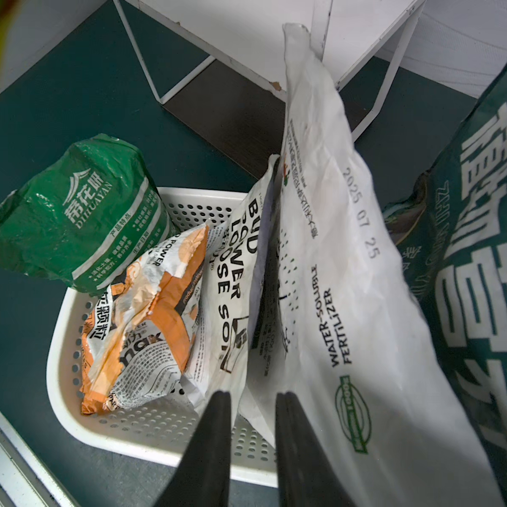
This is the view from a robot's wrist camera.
horizontal and vertical fingertip correction for the basket at <149, 432> (inches; positive means right and up): (-3.5, -6.6)
horizontal and vertical fingertip correction for the white bag at <343, 349> (inches; positive means right and up): (+1.5, +0.3)
fingertips to the white bag at <343, 349> along approach axis (inches): 0.8
the basket at <149, 432> depth estimate (inches): 10.3
